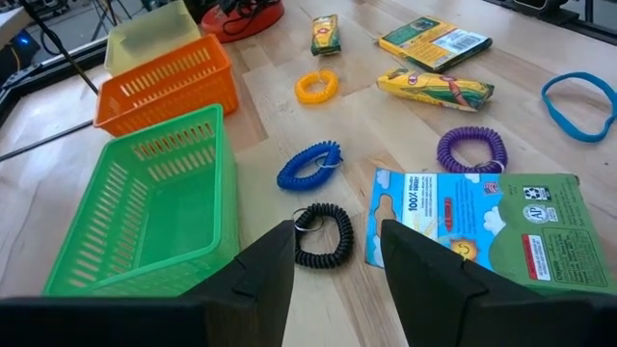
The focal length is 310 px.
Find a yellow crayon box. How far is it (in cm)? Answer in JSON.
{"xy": [444, 91], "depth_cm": 26.5}
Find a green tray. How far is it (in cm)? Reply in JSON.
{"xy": [150, 240], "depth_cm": 26.5}
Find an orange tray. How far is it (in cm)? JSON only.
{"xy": [200, 67], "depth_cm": 40.6}
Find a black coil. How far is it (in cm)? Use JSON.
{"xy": [329, 260], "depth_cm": 20.3}
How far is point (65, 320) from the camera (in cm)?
3.5
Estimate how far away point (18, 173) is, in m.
0.401
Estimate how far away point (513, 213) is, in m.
0.173
